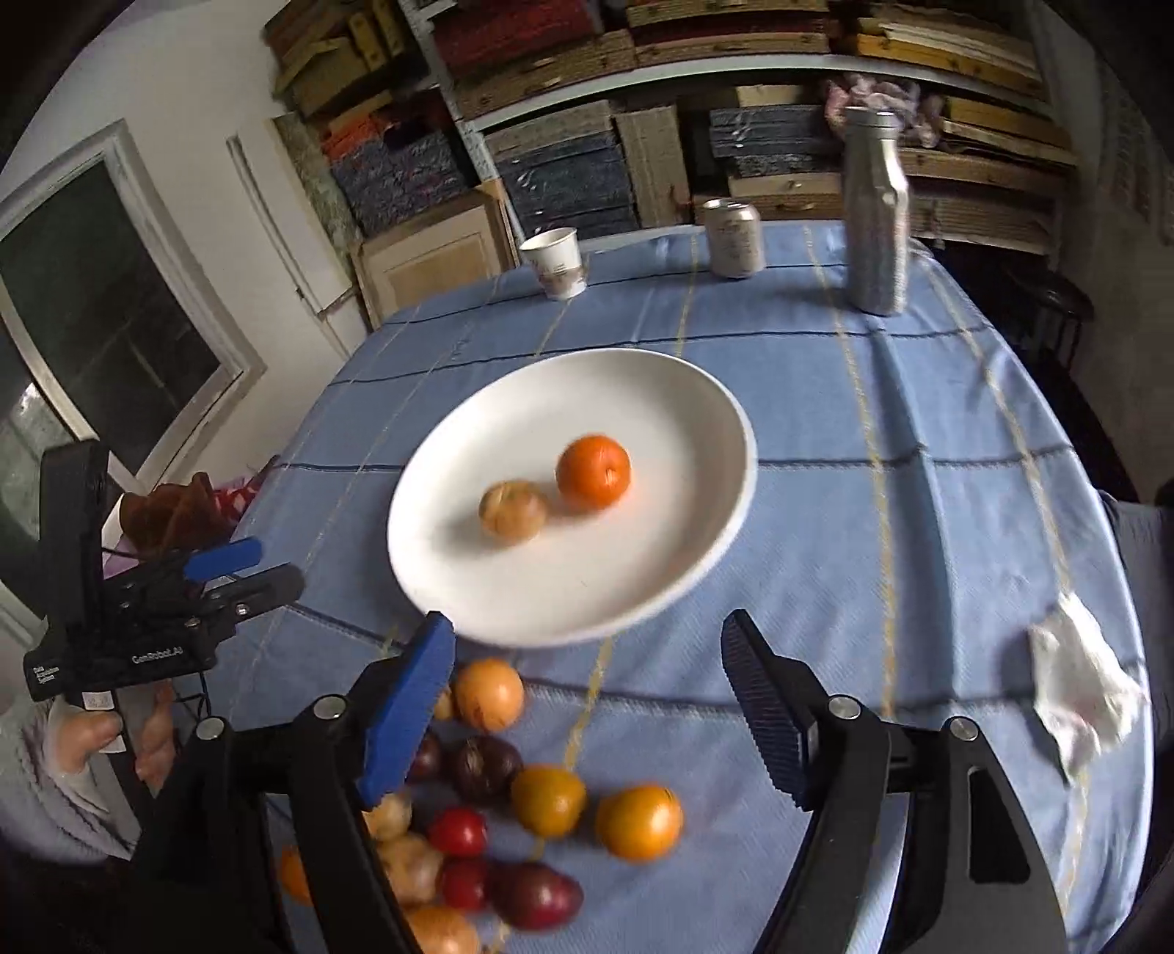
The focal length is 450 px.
[request] Which side of the silver bottle located at 875,213 is the paper cup not on, left or right?
[reply] right
[request] Shove the silver bottle located at 875,213 toward the paper cup: does it go right or left in this picture?
[reply] left
